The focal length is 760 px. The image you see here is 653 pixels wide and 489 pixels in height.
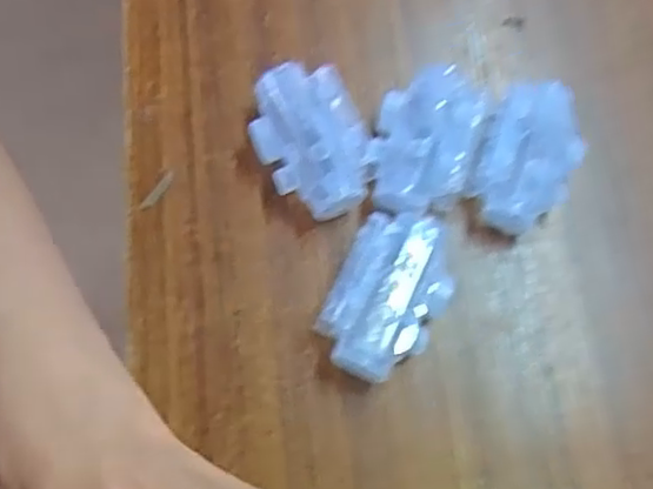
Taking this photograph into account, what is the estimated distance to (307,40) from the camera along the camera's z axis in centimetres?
37.3

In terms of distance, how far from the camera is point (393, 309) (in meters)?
0.310

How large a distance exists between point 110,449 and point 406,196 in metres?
0.156

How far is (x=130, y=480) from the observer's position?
0.770 feet

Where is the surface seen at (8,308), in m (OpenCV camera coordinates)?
(-0.106, 0.021, 0.263)

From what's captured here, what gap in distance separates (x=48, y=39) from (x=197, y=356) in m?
1.065

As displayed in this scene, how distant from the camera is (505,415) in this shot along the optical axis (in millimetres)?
328

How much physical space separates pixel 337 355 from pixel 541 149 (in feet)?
0.419

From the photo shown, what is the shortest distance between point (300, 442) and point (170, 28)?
0.204 meters

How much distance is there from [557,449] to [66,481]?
7.69 inches

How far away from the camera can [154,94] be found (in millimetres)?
359

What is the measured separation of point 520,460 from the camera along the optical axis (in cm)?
32.1

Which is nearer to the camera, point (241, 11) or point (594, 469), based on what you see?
point (594, 469)

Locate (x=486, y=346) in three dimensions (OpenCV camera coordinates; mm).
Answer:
(71, 44, 336)

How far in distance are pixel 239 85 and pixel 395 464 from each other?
0.613ft

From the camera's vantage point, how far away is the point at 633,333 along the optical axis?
340 mm

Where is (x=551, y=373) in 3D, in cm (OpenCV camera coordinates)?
(9.9, 5.6, 33.5)

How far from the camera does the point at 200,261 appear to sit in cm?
34.1

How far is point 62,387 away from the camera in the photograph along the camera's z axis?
0.842ft
